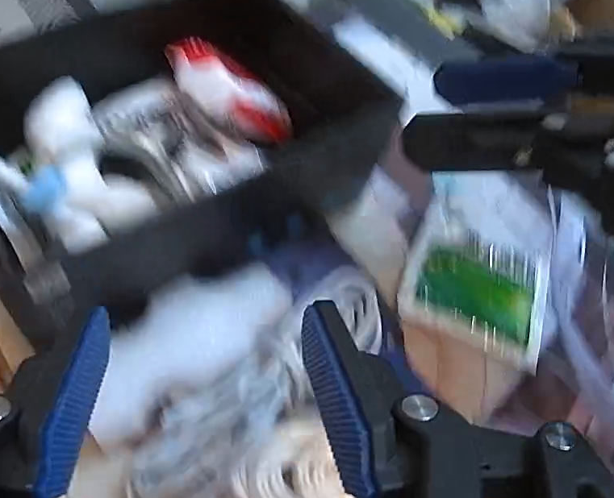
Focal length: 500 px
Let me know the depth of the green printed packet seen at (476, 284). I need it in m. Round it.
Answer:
0.24
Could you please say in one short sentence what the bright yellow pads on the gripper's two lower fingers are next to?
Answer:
The pads on those fingers are actually blue, not yellow, and they are next to the black parts of the fingers.
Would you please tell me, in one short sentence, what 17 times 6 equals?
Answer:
17 times 6 equals 102.
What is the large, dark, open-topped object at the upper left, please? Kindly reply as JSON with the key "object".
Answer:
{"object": "box"}
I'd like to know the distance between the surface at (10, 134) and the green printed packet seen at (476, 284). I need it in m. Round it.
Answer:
0.24
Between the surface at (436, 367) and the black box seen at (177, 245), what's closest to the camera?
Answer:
black box seen at (177, 245)
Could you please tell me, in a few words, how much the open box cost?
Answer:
Sorry, the photo can't show that.
